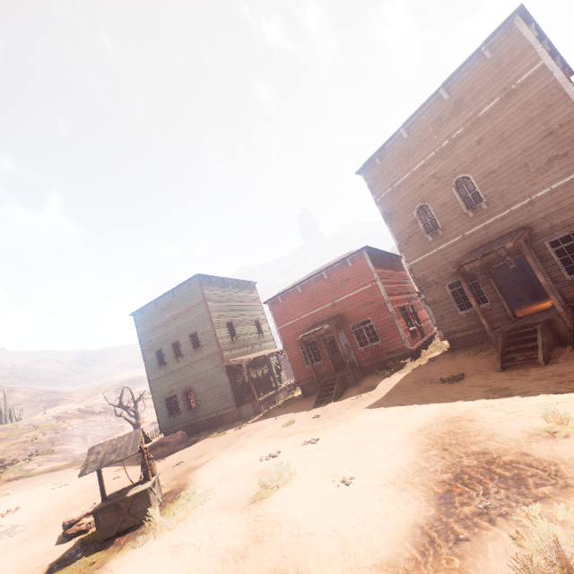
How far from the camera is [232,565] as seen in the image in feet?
15.0

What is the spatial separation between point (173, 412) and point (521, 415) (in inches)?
981

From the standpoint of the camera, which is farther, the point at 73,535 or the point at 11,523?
the point at 11,523

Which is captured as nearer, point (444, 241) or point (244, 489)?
point (244, 489)

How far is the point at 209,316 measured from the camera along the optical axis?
21.5m

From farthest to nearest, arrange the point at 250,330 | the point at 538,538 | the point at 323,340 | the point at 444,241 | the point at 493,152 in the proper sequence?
the point at 250,330
the point at 323,340
the point at 444,241
the point at 493,152
the point at 538,538

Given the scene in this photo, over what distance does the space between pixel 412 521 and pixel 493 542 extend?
1066mm

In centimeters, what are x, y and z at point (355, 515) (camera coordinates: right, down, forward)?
(111, 368, 463)

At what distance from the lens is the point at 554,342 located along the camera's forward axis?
9180mm

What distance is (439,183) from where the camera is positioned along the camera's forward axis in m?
13.2

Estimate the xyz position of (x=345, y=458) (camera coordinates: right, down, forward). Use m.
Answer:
(1.43, 4.17, 6.97)

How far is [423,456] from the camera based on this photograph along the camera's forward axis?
574cm

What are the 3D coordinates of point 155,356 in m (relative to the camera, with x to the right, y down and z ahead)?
(-10.87, 5.75, 23.73)

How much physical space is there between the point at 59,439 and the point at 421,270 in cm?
4160

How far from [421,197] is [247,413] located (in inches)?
662

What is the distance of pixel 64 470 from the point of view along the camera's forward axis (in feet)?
66.1

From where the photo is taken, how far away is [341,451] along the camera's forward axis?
751 centimetres

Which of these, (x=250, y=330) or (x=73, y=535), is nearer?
(x=73, y=535)

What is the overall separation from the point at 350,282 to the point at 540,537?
14.8 meters

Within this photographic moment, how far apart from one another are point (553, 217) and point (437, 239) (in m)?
4.16

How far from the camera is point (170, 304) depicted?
23328 mm

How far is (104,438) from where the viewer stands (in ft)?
117

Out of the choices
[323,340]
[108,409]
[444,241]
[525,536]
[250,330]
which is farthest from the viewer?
[108,409]
